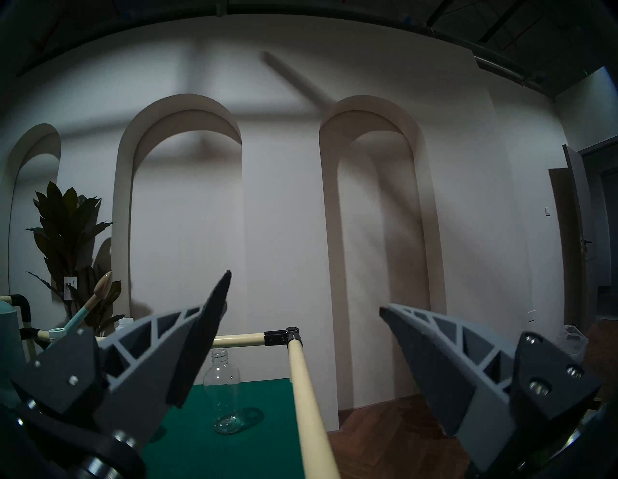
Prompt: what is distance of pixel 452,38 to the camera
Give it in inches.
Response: 73.7 in

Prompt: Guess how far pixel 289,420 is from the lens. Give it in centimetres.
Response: 37.8 cm

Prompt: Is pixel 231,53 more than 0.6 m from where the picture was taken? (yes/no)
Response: yes

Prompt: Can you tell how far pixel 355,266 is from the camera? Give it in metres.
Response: 1.642 m

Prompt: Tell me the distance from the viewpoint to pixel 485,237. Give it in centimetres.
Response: 160.2 cm

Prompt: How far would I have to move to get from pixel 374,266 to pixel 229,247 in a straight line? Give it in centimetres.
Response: 101.1 cm

